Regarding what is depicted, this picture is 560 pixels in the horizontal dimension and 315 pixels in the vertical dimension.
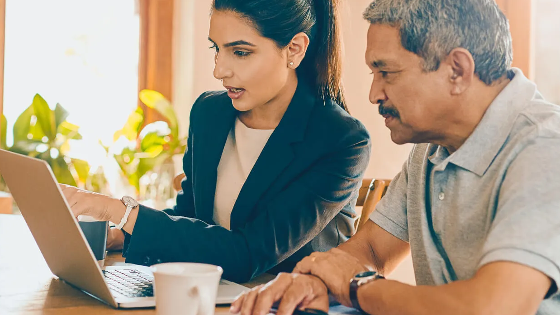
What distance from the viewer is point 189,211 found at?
6.38ft

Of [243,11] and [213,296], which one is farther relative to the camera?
[243,11]

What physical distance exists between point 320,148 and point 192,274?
29.1 inches

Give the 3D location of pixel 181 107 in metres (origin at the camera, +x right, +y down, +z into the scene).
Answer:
(-0.46, -0.23, 3.78)

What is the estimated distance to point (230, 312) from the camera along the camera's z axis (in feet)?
3.72

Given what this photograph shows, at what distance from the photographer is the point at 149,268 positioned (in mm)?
1411

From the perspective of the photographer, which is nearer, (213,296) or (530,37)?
(213,296)

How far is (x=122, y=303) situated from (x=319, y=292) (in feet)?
0.89

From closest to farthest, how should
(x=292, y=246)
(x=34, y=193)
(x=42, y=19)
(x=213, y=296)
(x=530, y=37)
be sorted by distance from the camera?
(x=213, y=296), (x=34, y=193), (x=292, y=246), (x=530, y=37), (x=42, y=19)

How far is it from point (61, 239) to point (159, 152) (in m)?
2.39

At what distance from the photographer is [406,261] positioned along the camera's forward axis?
3576 millimetres

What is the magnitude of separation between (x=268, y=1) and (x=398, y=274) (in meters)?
2.10

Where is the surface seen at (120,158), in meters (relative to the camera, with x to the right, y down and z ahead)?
(-0.70, 0.01, 3.56)

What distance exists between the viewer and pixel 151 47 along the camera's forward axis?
152 inches

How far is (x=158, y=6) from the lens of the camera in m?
3.81

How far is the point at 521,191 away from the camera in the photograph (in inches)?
43.3

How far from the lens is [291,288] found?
113 centimetres

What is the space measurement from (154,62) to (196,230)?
247cm

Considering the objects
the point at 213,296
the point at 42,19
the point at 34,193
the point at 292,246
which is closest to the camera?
the point at 213,296

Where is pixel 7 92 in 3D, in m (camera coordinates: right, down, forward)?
(-1.22, -0.29, 3.63)

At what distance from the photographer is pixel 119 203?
145 centimetres

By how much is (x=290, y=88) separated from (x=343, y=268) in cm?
68

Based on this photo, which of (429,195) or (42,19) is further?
(42,19)
